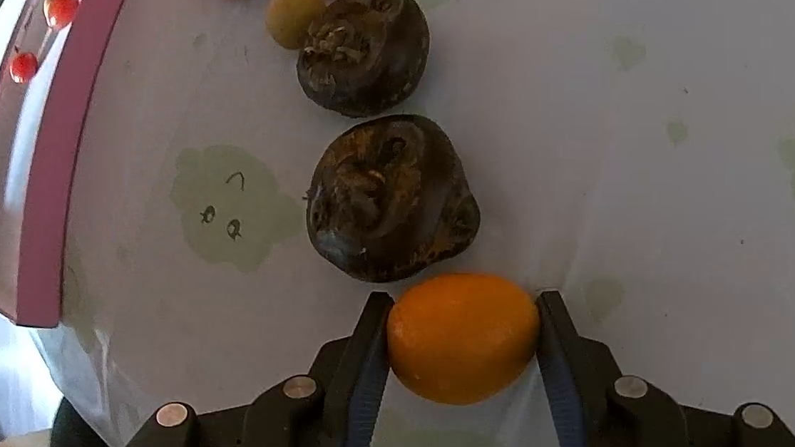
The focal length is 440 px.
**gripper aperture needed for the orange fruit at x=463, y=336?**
The width across the orange fruit at x=463, y=336 works out to 3.6 centimeters.

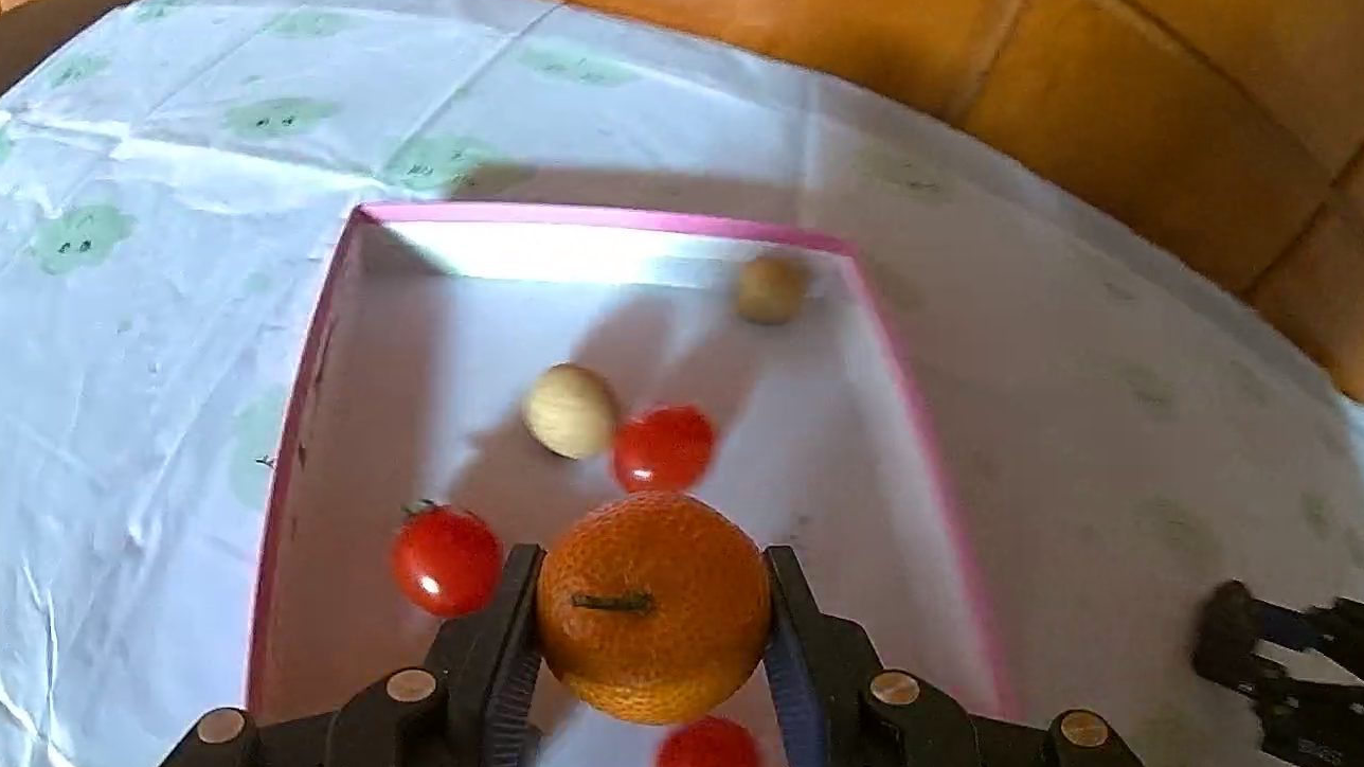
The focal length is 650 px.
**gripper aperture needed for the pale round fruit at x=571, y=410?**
The width across the pale round fruit at x=571, y=410 works out to 2.7 centimeters.

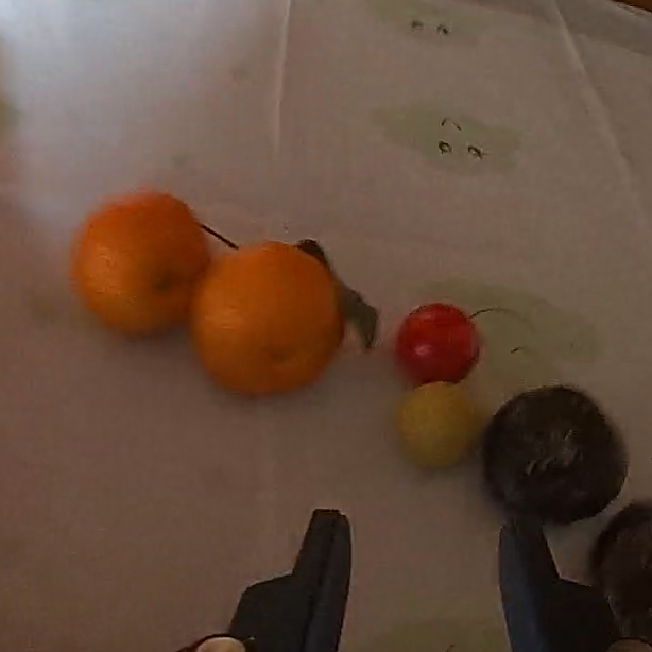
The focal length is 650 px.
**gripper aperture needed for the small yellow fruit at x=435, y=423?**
The width across the small yellow fruit at x=435, y=423 works out to 2.4 centimeters.

